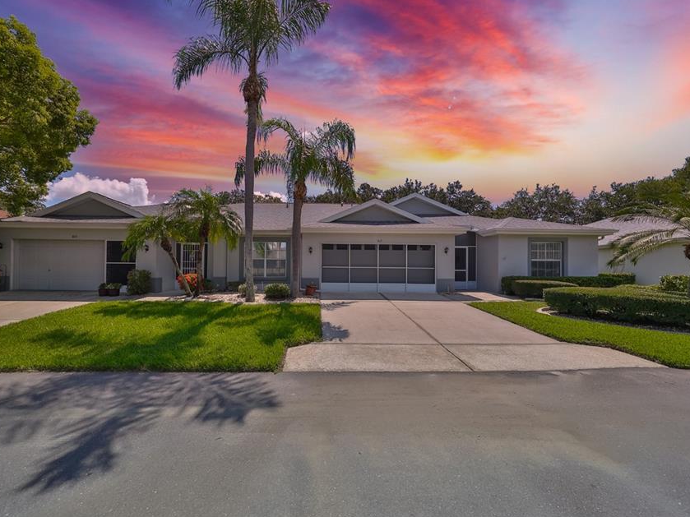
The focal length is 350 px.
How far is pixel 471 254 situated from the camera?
18807 mm

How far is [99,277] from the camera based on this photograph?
14.7 meters

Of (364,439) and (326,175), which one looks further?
(326,175)

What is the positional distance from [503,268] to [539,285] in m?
2.14

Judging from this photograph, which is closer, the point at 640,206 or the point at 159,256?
the point at 640,206

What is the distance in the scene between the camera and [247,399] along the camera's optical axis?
4.38 m

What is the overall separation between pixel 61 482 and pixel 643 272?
2504cm

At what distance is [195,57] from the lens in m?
11.3

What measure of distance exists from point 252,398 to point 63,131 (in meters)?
12.9

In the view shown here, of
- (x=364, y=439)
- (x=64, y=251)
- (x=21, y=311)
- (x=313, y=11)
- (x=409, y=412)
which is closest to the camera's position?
(x=364, y=439)

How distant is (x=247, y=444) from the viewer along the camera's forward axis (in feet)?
10.8

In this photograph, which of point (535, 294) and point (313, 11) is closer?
point (313, 11)

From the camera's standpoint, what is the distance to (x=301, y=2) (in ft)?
36.7

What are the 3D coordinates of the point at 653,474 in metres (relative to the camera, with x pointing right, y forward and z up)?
(2.61, 3.16, -1.85)

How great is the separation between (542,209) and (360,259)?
3591cm

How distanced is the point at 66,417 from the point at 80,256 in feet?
46.4

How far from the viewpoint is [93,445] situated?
123 inches

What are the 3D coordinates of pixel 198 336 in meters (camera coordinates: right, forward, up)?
(-3.16, 7.20, -1.68)

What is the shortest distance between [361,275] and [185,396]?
12870 millimetres

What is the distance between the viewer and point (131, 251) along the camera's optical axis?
12.7 metres

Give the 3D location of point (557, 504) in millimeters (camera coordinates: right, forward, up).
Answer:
(1568, 2697, -1838)

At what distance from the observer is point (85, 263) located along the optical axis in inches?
577

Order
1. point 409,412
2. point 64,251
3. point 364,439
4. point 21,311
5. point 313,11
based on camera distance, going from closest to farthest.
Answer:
point 364,439 → point 409,412 → point 21,311 → point 313,11 → point 64,251
